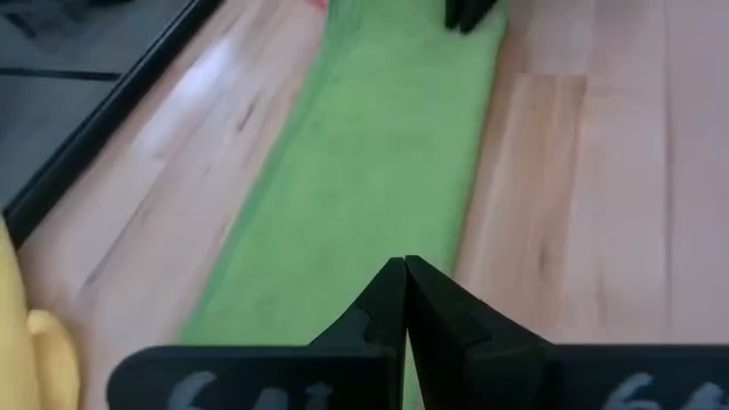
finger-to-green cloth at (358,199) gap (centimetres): 13.7
